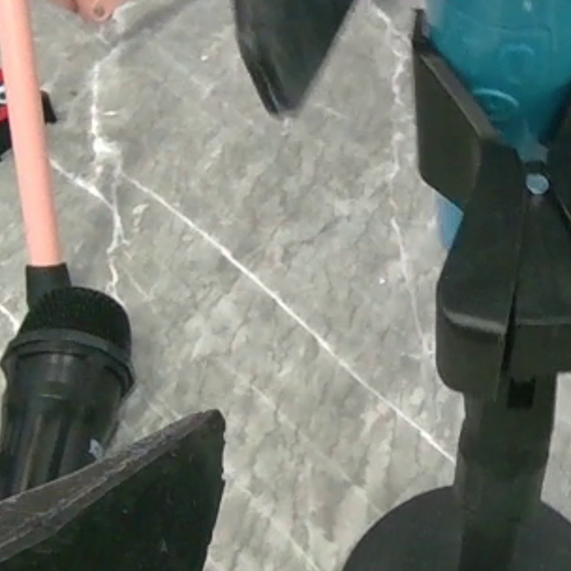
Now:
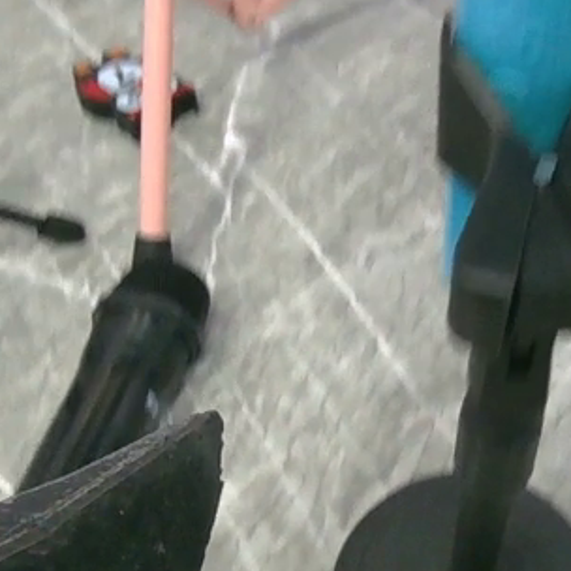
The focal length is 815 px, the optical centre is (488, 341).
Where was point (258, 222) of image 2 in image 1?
[155, 233]
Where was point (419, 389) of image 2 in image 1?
[372, 382]
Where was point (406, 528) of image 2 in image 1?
[399, 528]
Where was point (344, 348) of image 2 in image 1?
[283, 352]
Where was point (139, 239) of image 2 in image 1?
[31, 272]
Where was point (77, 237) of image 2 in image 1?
out of view
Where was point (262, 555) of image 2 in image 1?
out of view
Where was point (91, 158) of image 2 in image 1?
out of view
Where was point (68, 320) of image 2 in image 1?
out of view
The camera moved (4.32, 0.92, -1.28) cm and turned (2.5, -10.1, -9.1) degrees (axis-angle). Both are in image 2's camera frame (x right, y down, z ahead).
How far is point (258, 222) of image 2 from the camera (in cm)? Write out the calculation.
Same point in image 1: (155, 233)
Lens distortion: small
Corrected for the turn = (155, 233) rotated by (-2.5, 10.1, 9.1) degrees = (331, 236)
Shift in x = 331 - 258 = 73 px
Pixels from centre = 331 - 488 = -157 px
Depth = (focal length * move right - pixels from centre * move ahead) / shift = (815 * 4.32 - (-157) * (-1.28)) / 73 = (3520.8 - 200.96) / 73 = 3319.84 / 73 = 45.5 cm
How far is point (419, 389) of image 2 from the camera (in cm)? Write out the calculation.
Same point in image 1: (372, 382)
Lens distortion: small
Corrected for the turn = (372, 382) rotated by (-2.5, 10.1, 9.1) degrees = (508, 410)
Shift in x = 508 - 419 = 89 px
Pixels from centre = 508 - 488 = 20 px
Depth = (focal length * move right - pixels from centre * move ahead) / shift = (815 * 4.32 - 20 * (-1.28)) / 89 = (3520.8 - (-25.6)) / 89 = 3546.4 / 89 = 39.8 cm
